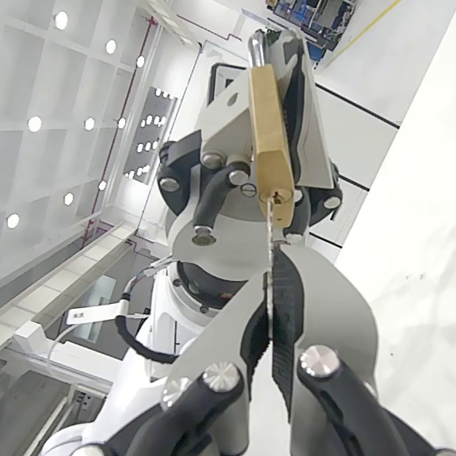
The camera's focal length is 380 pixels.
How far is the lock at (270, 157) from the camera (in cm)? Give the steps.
True span ≈ 5.3 cm
Endpoints: (255, 64), (282, 228)
Span in the image = sqrt((282 - 255)^2 + (228 - 64)^2) = 166 px
Distance = focal length * true span / span in the image = 380 * 5.3 / 166 = 12.1 cm
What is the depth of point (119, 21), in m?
5.604
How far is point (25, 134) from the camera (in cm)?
462.3
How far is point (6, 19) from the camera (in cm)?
382.7
